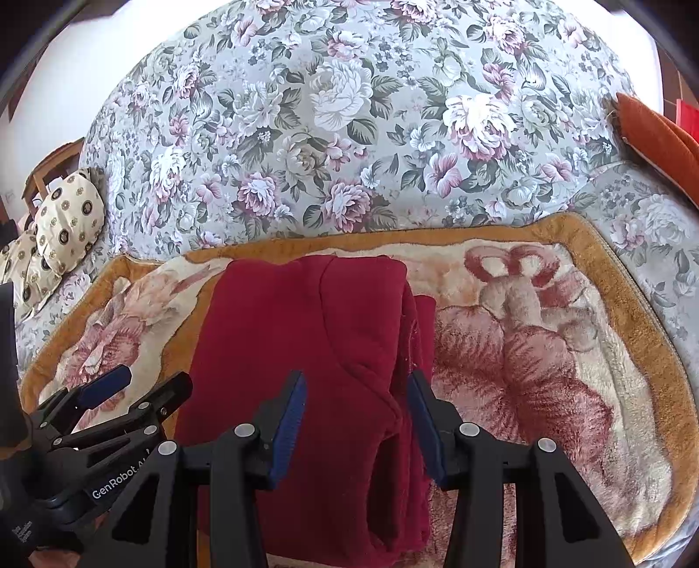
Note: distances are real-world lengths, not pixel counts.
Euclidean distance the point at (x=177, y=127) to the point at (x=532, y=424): 70.2 cm
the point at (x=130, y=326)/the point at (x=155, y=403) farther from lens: the point at (x=130, y=326)
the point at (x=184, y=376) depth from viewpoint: 14.4 cm
